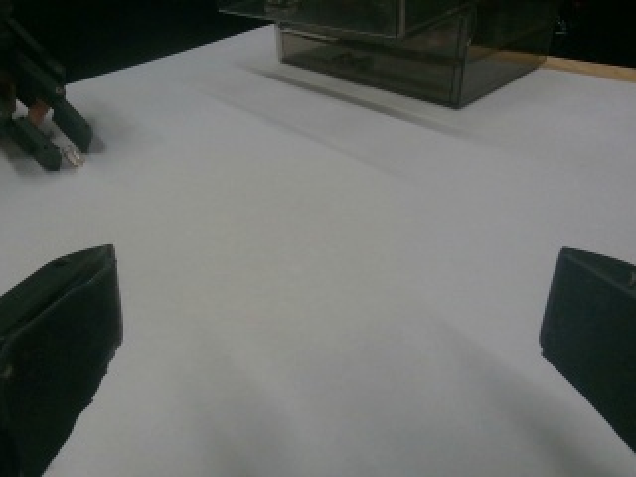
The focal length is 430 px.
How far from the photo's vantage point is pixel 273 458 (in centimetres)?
14.4

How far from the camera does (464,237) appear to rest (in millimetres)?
228

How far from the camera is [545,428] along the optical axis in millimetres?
149

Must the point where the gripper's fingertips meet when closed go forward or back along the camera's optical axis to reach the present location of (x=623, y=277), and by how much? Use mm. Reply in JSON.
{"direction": "back", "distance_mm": 33}

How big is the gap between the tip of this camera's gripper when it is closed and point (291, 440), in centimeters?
7.3

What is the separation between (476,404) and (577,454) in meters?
0.031

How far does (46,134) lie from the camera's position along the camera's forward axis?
0.375 metres

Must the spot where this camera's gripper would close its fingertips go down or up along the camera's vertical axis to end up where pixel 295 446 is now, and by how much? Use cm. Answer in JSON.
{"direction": "down", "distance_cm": 6.5}

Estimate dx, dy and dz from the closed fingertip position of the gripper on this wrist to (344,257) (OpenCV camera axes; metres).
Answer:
(0.013, 0.003, 0.109)

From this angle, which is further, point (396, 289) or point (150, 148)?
point (150, 148)

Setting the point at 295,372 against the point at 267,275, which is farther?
the point at 267,275

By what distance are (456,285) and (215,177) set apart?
17.3 cm

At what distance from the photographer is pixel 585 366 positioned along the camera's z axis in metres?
0.085

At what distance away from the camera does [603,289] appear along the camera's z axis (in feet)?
0.263

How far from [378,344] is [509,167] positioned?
0.162m

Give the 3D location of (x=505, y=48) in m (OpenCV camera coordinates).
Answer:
(0.150, -0.152, 0.357)

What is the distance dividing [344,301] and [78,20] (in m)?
0.519

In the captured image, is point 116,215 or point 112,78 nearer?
point 116,215

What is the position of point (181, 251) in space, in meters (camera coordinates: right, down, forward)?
(-0.075, 0.007, 0.233)

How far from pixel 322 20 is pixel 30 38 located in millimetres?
230

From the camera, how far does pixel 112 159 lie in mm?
326

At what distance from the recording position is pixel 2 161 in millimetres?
338

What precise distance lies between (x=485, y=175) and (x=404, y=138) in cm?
7.1

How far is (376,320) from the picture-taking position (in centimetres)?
18.8

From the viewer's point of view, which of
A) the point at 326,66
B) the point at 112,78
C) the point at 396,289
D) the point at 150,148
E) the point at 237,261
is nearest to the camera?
the point at 396,289

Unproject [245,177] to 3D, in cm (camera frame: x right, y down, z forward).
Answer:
(-4.9, -4.1, 29.0)

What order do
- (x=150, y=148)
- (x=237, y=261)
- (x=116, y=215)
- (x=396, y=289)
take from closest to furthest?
(x=396, y=289)
(x=237, y=261)
(x=116, y=215)
(x=150, y=148)
